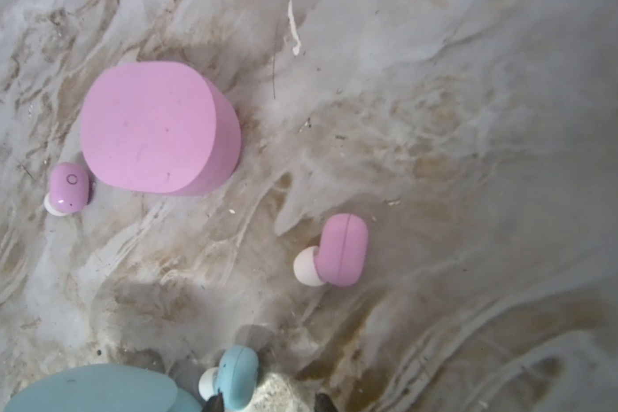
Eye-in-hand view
If each were laid down on its own shelf, which would need the shorter shelf, the pink case at pixel <158, 119> or the pink earbud at pixel <333, 261>?
the pink earbud

Centered and lined up on top of the pink earbud at pixel <333, 261>, would the pink case at pixel <158, 119> extend past both ends of it?
yes

